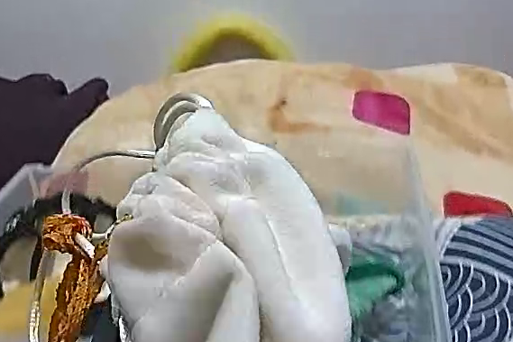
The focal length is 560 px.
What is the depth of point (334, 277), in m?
0.096
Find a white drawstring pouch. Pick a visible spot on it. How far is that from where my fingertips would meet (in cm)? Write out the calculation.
Where the fingertips would meet: at (219, 333), depth: about 12.9 cm
White drawstring pouch: at (222, 265), depth: about 9.3 cm
Ahead = object depth - fingertip depth = 9.3 - 12.9 = -3.6 cm
Right of the fingertips: about 0.0 cm
Down from the fingertips: about -2.2 cm
Straight-line distance = sqrt(ahead^2 + right^2 + down^2) = sqrt((-3.6)^2 + 0.0^2 + (-2.2)^2) = 4.2 cm
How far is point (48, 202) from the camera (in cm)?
32.9
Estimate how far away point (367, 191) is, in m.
0.335
